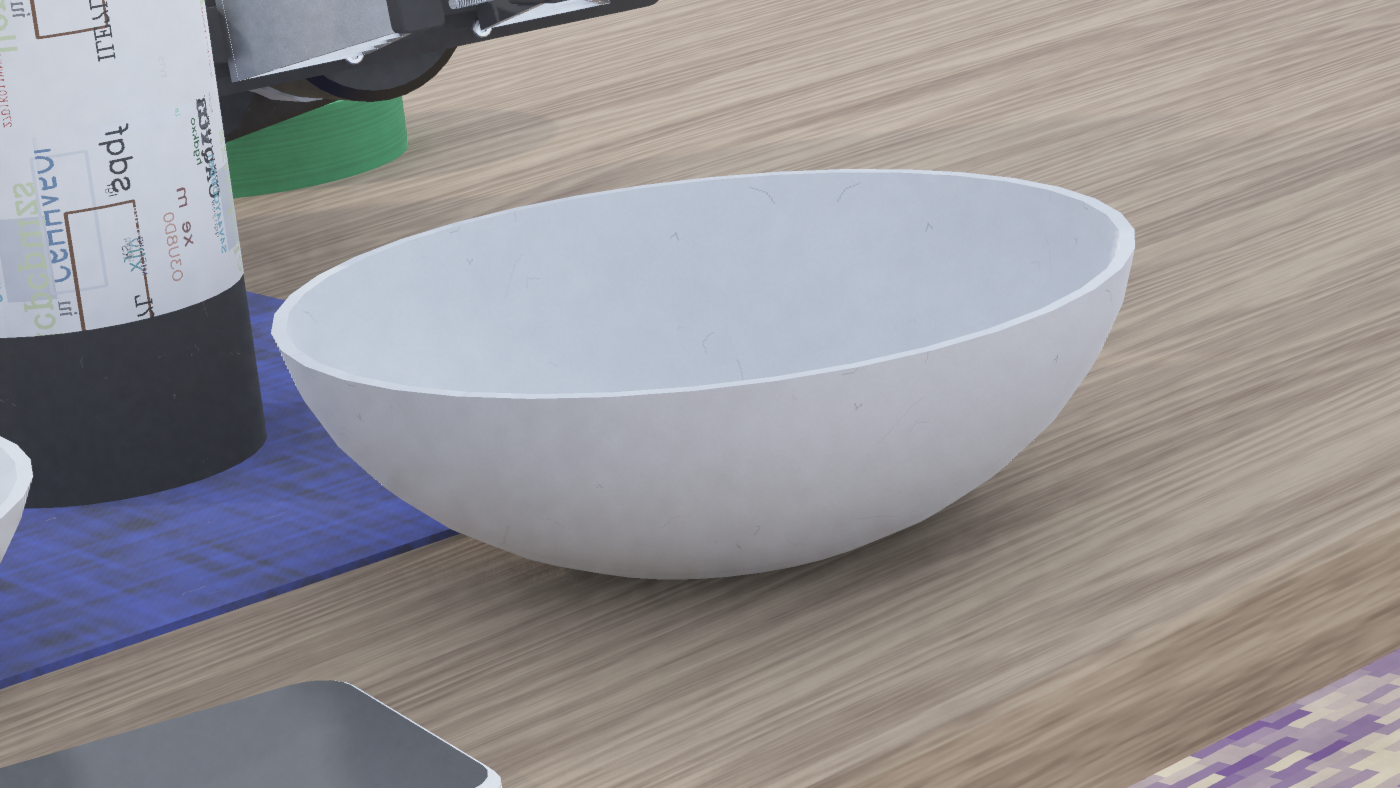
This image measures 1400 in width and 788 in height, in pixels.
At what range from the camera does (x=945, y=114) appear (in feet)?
3.734

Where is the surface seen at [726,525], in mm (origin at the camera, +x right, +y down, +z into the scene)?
(5, 25, 689)

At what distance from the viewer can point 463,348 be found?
2.644 ft

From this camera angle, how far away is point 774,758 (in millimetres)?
636

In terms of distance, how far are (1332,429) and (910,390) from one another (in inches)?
5.70

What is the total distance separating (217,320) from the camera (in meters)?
0.831

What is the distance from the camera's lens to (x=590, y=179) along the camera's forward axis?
1102 mm

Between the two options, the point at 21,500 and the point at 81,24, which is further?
the point at 81,24

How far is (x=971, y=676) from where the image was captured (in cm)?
66.4

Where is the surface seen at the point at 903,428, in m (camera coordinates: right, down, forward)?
(0.038, 0.006, 0.681)

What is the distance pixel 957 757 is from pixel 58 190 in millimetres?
268

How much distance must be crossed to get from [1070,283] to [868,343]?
5.8 centimetres

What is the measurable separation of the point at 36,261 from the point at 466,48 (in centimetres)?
54.5

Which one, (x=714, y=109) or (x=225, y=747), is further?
(x=714, y=109)

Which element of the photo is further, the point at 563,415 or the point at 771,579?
the point at 771,579

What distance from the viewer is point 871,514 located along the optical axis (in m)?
0.701

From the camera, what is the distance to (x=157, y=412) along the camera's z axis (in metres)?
0.822
